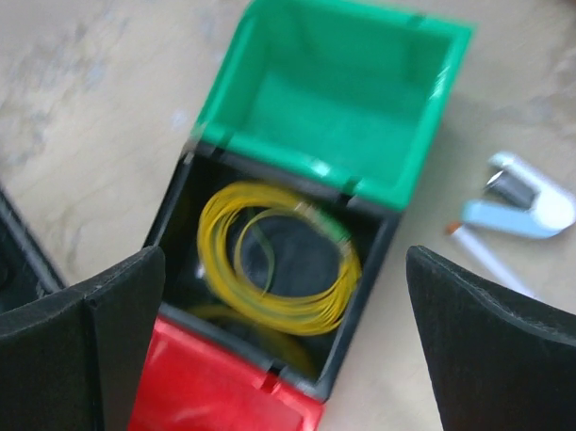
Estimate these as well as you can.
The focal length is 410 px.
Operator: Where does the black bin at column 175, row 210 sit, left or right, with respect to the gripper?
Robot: Left.
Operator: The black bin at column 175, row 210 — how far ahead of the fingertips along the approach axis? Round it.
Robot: 0.12 meters.
